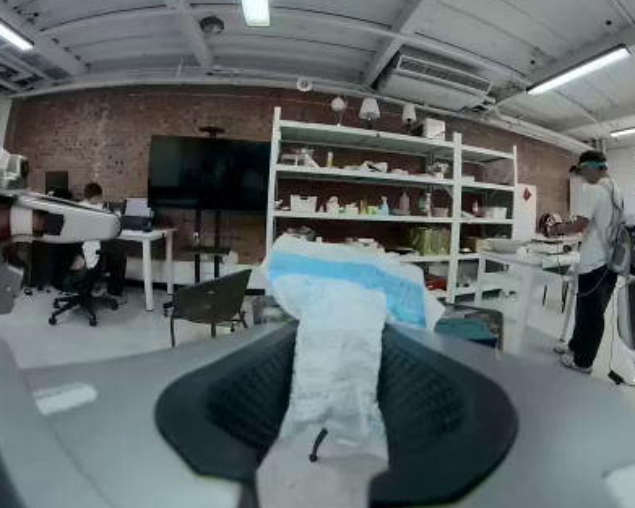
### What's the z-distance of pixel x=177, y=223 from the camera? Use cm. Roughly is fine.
Approx. 263 cm.

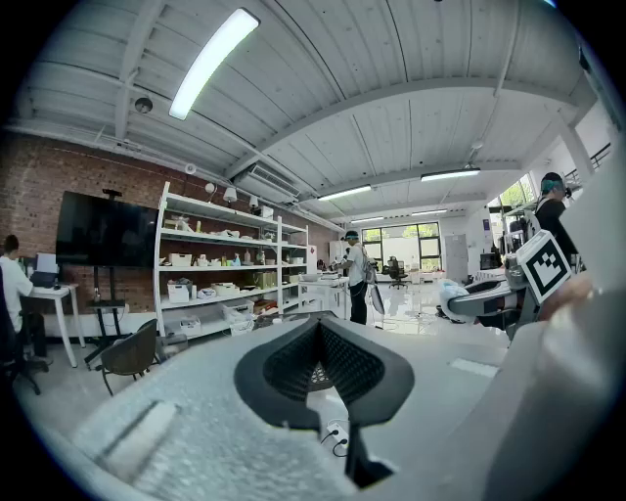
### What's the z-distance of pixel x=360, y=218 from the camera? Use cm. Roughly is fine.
Approx. 537 cm.

